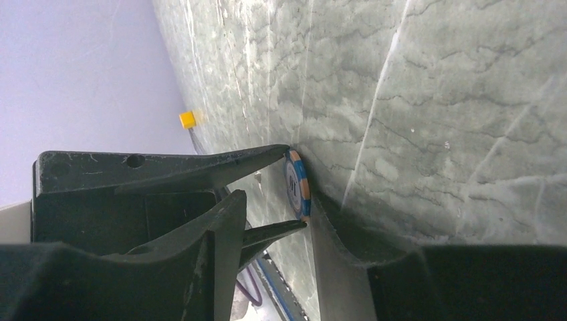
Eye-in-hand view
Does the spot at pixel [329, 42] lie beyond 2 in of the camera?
Yes
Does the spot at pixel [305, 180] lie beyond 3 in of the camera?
Yes
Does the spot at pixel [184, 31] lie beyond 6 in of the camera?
Yes
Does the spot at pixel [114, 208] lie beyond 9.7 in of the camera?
No
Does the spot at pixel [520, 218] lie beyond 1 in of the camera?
Yes
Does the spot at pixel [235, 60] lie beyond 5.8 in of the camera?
Yes
